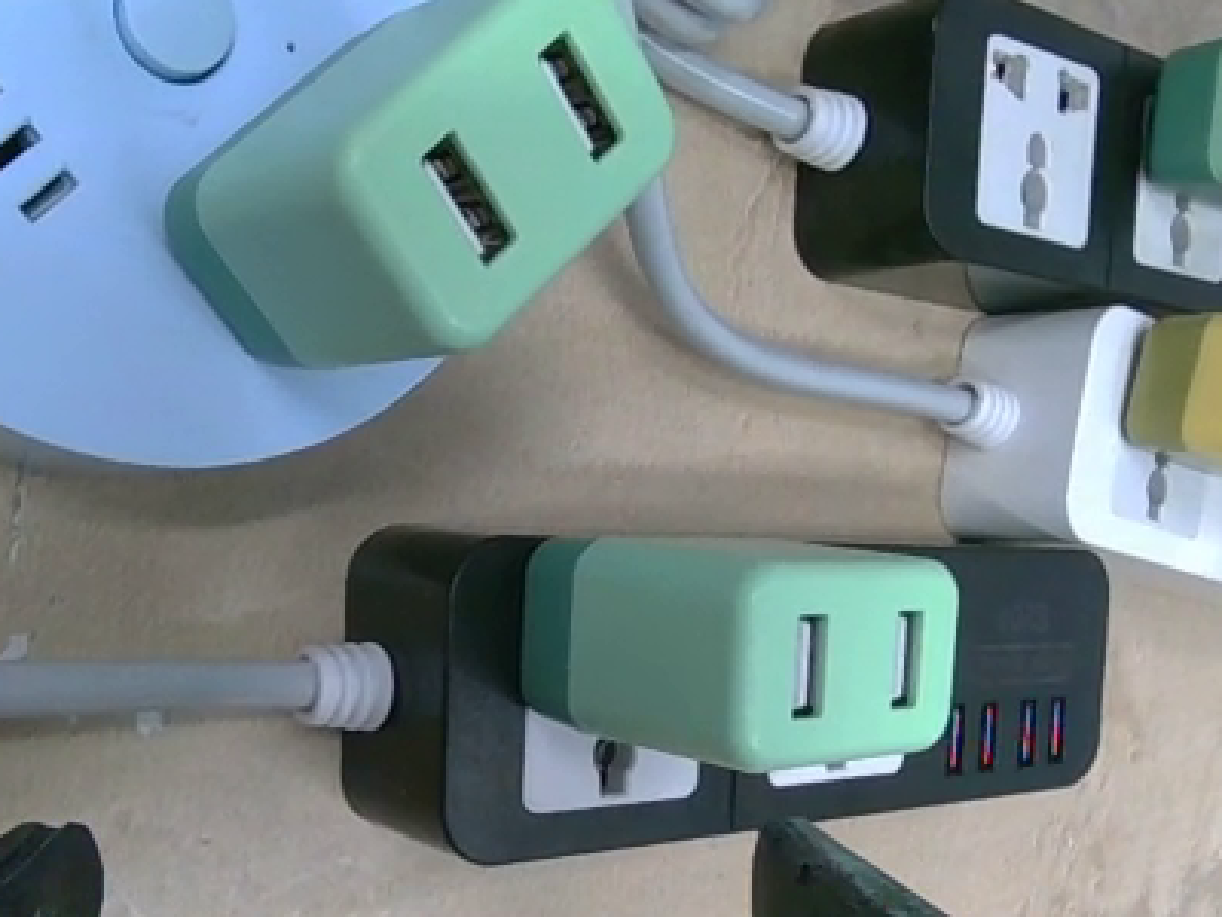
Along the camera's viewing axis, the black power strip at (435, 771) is 188mm out.
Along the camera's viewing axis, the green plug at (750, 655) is 152mm out.
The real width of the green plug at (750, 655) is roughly 27mm.
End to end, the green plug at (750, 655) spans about 56mm.
